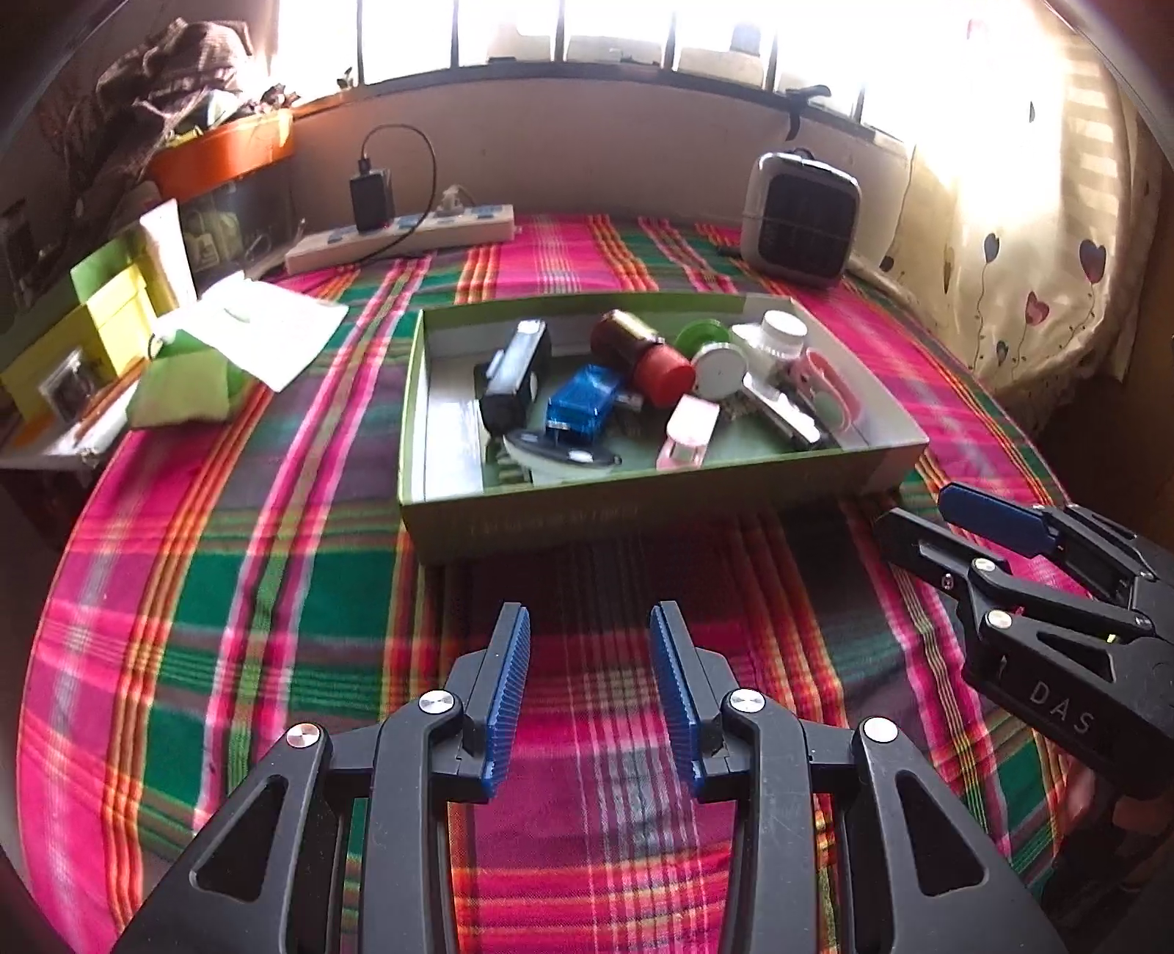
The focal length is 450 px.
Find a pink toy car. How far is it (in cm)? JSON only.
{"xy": [688, 431], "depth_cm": 17.8}
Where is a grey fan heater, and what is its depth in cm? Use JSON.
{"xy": [800, 217], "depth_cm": 33.9}
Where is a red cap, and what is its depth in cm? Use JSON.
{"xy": [649, 362], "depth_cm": 21.0}
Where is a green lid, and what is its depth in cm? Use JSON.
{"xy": [701, 338], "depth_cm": 23.3}
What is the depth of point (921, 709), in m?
0.127
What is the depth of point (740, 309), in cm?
26.7
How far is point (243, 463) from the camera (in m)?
0.192
